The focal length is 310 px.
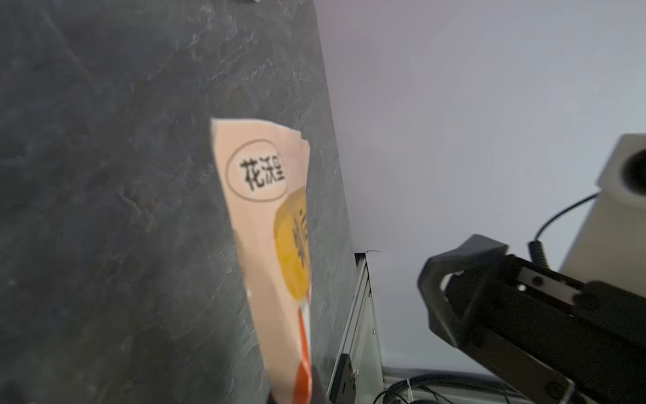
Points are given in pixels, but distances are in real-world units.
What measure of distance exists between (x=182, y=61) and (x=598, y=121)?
531 millimetres

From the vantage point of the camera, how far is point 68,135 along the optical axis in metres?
0.108

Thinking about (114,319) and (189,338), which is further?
(189,338)

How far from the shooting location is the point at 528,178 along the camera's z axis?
0.506 meters

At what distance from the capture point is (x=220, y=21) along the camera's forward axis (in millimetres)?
211

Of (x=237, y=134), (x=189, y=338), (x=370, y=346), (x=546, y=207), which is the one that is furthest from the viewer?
(x=370, y=346)

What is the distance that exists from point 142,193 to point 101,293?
0.045 meters

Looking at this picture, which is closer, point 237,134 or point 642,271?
point 237,134

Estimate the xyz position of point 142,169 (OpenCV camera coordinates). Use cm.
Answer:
(-8.6, -1.4, 13.8)

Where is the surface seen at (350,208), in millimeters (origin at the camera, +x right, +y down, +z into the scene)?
(48, 12, 588)

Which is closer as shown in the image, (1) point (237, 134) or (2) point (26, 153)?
(1) point (237, 134)

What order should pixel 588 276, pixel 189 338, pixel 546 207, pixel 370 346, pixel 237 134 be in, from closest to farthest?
pixel 237 134 < pixel 189 338 < pixel 588 276 < pixel 546 207 < pixel 370 346

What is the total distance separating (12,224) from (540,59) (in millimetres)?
561

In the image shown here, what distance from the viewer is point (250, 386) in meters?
0.207

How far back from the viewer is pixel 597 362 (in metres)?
0.152

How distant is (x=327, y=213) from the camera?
1.341 ft

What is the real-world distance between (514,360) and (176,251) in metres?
0.179

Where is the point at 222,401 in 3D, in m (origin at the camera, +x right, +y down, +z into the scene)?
(-0.061, 0.113, 0.178)

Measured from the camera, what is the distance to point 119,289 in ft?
0.398

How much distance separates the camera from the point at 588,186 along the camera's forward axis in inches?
19.33

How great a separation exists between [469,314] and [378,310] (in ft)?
1.669

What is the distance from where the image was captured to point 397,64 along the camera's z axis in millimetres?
485

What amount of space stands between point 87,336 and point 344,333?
0.371m
